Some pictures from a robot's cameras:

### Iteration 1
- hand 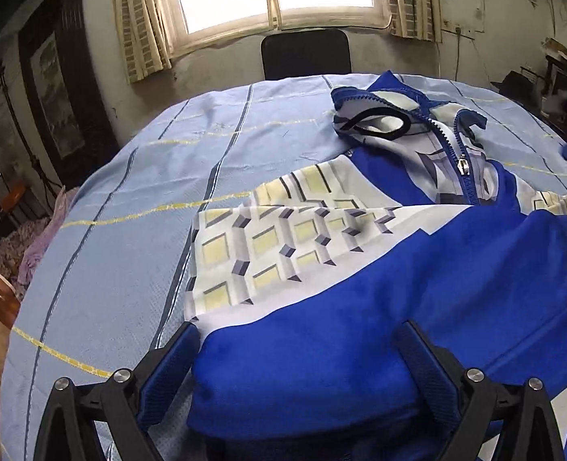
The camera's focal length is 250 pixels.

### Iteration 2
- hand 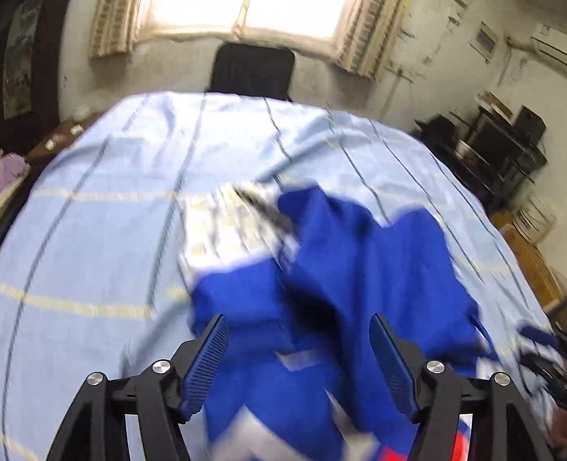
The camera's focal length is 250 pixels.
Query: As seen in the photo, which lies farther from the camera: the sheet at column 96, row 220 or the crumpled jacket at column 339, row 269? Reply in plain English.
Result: Probably the sheet.
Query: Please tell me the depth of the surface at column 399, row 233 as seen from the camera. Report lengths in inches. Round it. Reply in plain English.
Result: Approximately 9 in.
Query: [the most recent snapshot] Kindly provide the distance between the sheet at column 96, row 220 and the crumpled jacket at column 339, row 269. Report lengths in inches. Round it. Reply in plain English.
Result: It comes to 11 in.
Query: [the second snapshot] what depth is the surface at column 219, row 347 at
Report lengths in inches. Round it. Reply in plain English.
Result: About 4 in.
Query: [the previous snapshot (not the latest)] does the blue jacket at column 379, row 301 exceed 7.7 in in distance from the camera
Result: No
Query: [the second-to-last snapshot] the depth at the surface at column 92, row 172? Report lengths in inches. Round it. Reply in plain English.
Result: Close to 48 in.
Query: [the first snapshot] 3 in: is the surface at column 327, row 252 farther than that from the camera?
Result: Yes
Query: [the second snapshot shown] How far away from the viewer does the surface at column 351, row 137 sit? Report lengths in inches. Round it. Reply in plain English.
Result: Maybe 21 in.
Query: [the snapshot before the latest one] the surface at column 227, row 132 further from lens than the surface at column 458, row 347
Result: Yes
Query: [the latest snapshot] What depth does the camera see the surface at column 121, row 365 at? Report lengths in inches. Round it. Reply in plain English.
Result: Somewhere near 5 in.
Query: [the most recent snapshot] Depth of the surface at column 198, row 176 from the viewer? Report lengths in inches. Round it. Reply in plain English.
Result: The depth is 12 in.
